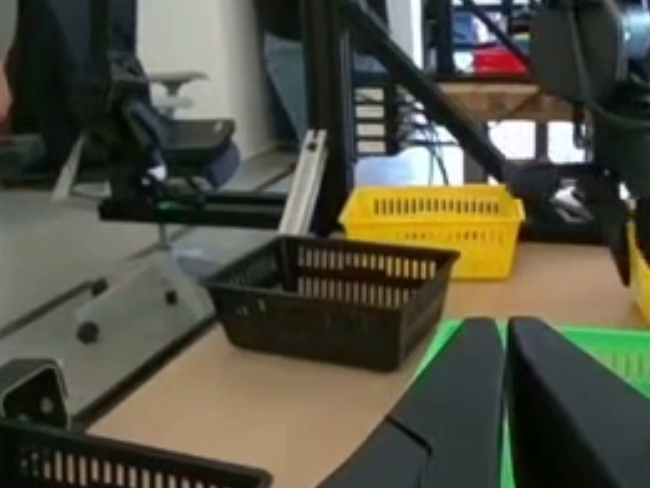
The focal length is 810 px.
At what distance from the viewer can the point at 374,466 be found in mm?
67

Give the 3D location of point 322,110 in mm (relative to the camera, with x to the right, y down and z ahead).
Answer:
(0, -138, 842)

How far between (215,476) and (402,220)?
40.4 cm

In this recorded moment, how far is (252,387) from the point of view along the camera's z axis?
21.32 inches

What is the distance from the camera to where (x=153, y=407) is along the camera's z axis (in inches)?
20.81

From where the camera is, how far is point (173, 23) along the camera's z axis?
3.71m

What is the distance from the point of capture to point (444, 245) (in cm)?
69.8

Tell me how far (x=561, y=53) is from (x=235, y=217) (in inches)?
21.29

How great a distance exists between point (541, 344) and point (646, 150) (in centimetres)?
46.8

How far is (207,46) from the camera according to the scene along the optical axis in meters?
3.68

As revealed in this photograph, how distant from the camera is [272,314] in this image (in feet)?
1.90

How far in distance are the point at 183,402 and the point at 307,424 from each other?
90 millimetres

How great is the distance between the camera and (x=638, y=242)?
561mm

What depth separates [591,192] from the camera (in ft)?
1.83

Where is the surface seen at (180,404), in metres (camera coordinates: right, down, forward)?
(-0.088, 0.101, 0.529)

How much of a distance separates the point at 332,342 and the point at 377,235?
0.20 meters

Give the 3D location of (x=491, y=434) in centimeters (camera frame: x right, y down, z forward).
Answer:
(1.5, 1.7, 7.1)

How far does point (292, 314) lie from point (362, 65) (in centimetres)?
50.3
